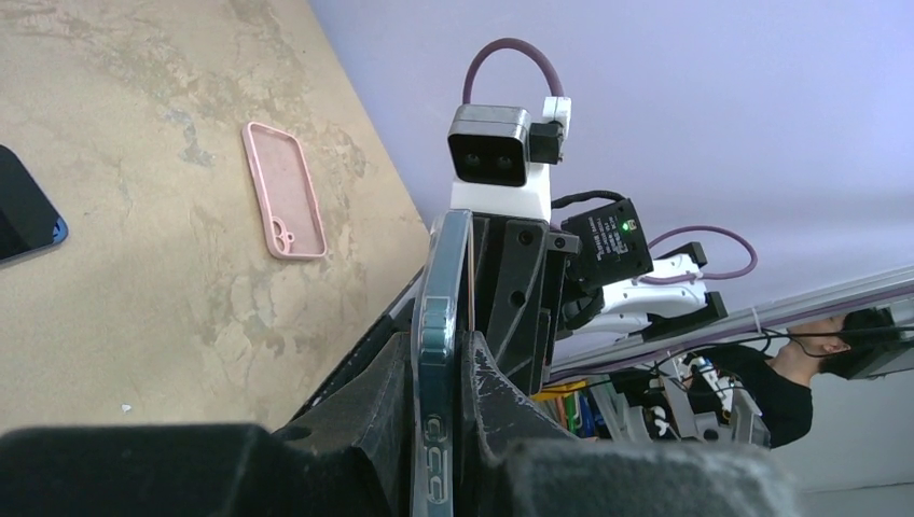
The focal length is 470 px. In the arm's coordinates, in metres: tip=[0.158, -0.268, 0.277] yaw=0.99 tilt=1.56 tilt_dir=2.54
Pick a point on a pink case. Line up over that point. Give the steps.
Pink case: pixel (293, 228)
Spot straight below the gripper: (39, 479)
Offset right in the image ≈ 0.093 m
Offset up in the image ≈ 0.275 m
Image right, in the arm's axes = (cos(yaw), sin(yaw)) = (cos(0.99), sin(0.99)) = (0.549, 0.836)
Image up, in the arm's axes = (-sin(yaw), cos(yaw)) = (-0.836, 0.549)
Move = offset right * image right + offset up * image up = 0.093 * (0.549, 0.836) + 0.275 * (-0.836, 0.549) = (-0.179, 0.229) m
Goal = tip + move = (0.158, -0.268) + (-0.179, 0.229) = (-0.021, -0.039) m
Length of the move = sqrt((-0.179)^2 + 0.229^2) = 0.291 m
Lined up to begin with (within 0.02 m)? 0.291 >= 0.02, so no
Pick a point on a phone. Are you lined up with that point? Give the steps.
Phone: pixel (32, 226)
Spot straight below the gripper: (39, 479)
Offset right in the image ≈ -0.078 m
Offset up in the image ≈ 0.128 m
Image right, in the arm's axes = (cos(yaw), sin(yaw)) = (cos(0.99), sin(0.99)) = (0.549, 0.836)
Image up, in the arm's axes = (-sin(yaw), cos(yaw)) = (-0.836, 0.549)
Move = offset right * image right + offset up * image up = -0.078 * (0.549, 0.836) + 0.128 * (-0.836, 0.549) = (-0.150, 0.005) m
Goal = tip + move = (0.158, -0.268) + (-0.150, 0.005) = (0.008, -0.263) m
Length of the move = sqrt((-0.150)^2 + 0.005^2) = 0.150 m
Lined up (within 0.02 m)? 0.150 >= 0.02, so no
